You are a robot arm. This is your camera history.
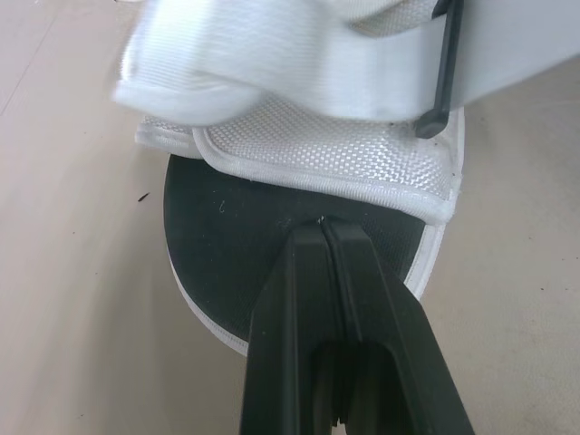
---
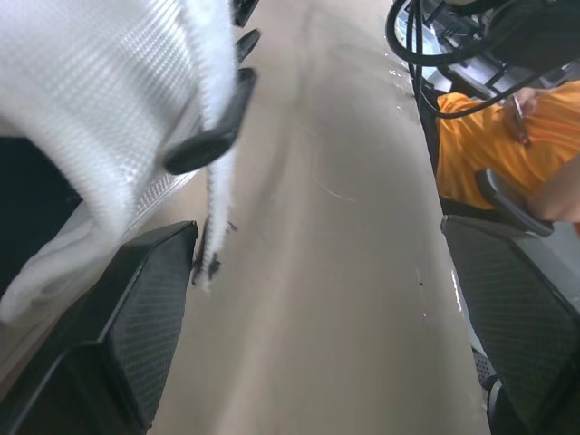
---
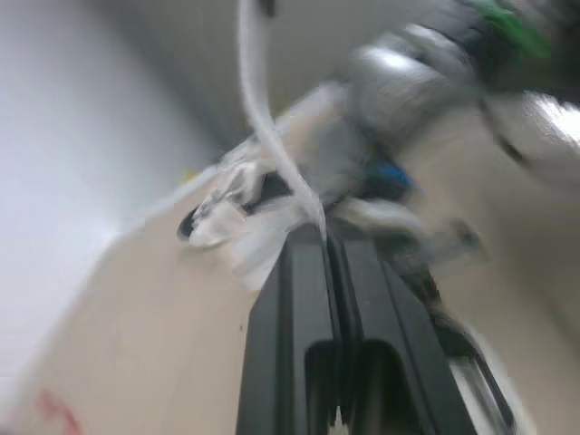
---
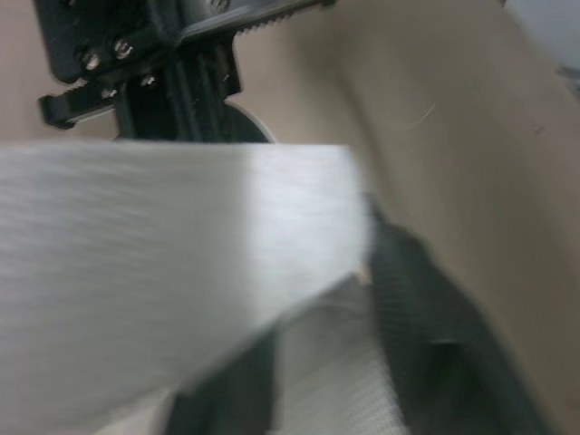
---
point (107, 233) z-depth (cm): 6.3
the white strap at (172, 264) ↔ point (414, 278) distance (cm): 4.6
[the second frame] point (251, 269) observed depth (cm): 13.9
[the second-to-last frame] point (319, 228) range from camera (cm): 8.5
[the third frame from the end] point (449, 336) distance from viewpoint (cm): 16.4
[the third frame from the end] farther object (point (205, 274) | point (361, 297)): point (361, 297)
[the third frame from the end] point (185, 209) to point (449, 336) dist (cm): 12.9
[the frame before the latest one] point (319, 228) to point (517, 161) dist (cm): 24.9
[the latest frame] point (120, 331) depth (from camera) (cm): 6.1
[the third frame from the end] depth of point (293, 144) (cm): 20.1
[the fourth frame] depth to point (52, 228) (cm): 5.8
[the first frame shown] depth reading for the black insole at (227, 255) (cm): 10.2
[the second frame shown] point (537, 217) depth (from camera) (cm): 81.7
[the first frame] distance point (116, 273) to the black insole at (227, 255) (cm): 6.6
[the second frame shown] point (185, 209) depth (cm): 13.8
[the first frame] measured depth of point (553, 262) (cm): 10.7
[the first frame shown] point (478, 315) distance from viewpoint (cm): 10.5
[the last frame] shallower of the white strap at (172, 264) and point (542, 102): white strap at (172, 264)
